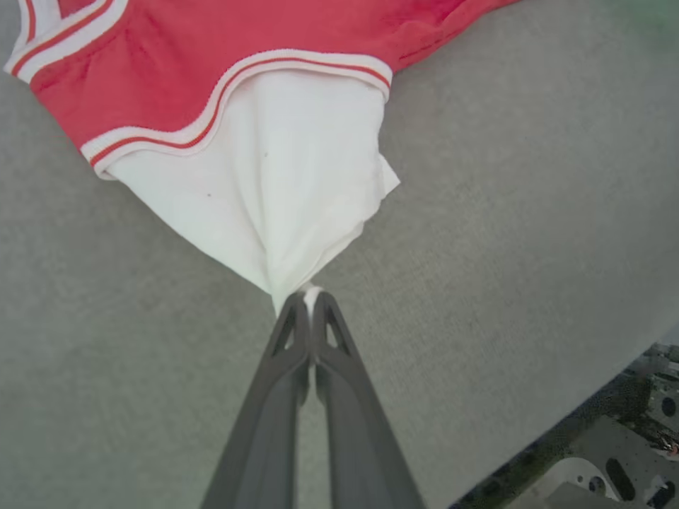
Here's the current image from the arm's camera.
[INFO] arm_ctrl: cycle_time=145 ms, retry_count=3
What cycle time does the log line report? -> The log line reports a cycle time of 145 ms.
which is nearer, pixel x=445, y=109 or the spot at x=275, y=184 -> spot at x=275, y=184
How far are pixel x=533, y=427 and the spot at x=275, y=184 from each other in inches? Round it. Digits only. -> 8
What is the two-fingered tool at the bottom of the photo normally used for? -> gripping and picking things up
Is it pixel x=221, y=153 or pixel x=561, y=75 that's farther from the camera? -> pixel x=561, y=75
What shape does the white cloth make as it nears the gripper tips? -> It narrows to a point, roughly like a triangle.
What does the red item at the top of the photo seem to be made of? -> fabric
